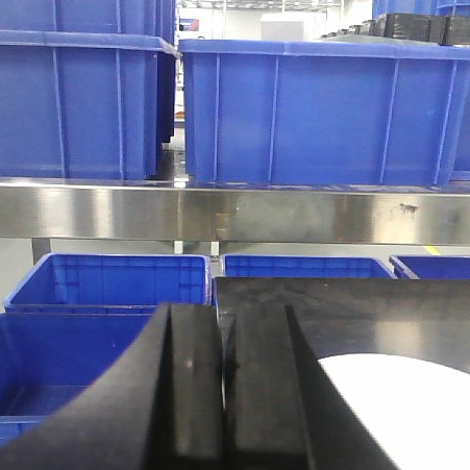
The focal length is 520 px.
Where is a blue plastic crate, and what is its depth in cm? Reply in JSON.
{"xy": [280, 112], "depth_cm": 59.9}
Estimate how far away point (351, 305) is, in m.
0.519
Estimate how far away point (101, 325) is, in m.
1.044
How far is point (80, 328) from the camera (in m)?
1.046
